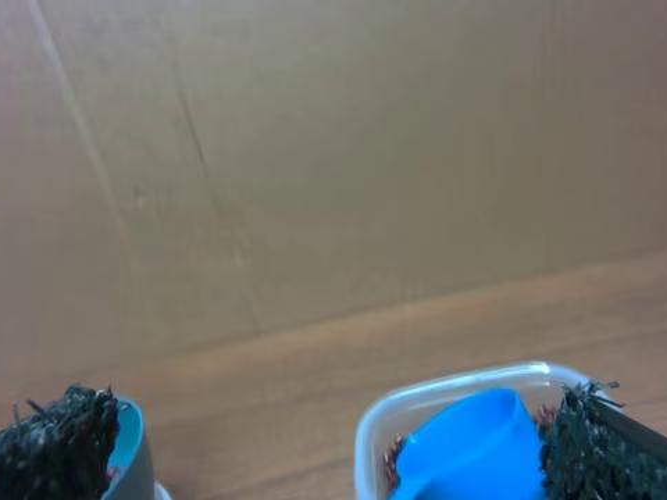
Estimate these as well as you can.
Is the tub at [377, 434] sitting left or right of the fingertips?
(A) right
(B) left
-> (A)
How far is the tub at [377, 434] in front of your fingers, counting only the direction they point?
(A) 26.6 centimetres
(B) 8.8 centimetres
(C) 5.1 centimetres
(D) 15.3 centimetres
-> (D)
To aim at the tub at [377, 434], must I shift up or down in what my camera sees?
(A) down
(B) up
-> (A)
